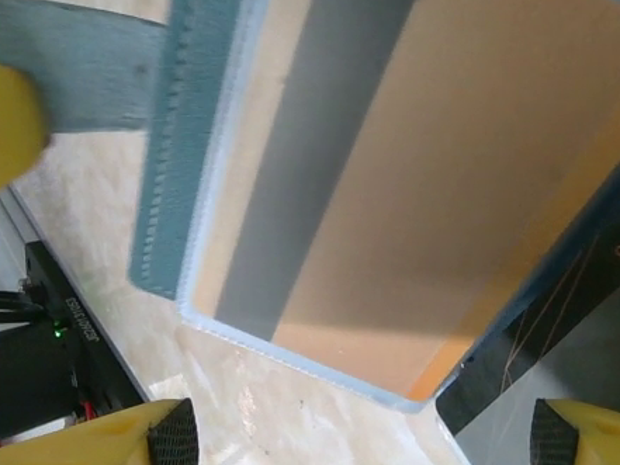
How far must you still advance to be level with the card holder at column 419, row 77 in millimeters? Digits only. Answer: 9
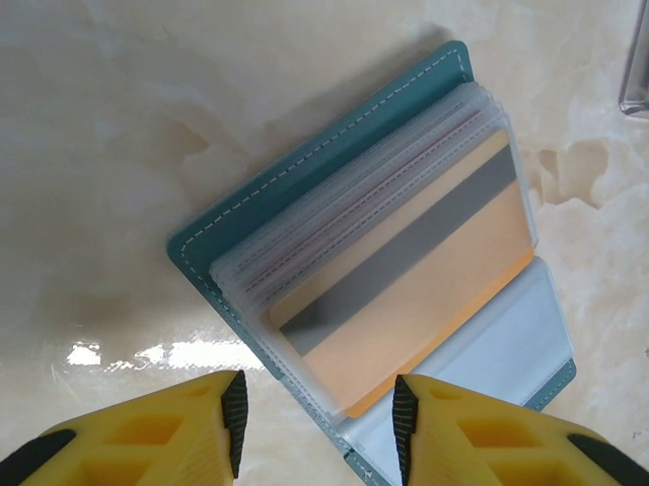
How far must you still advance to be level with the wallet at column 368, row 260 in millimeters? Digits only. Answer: 27
